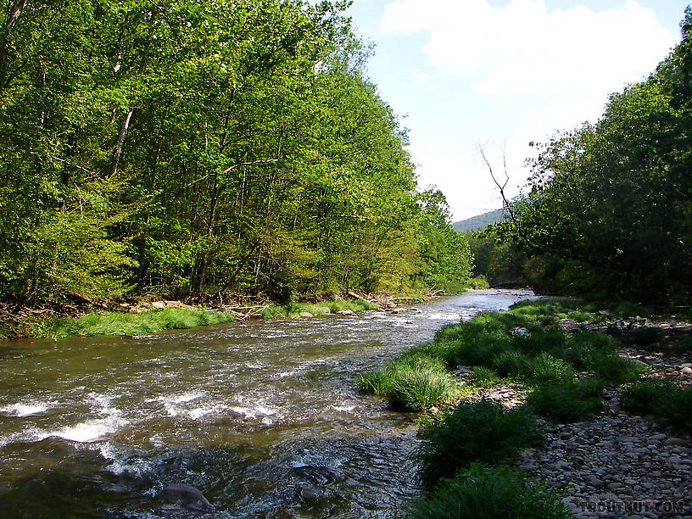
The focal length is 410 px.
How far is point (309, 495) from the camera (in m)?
4.660
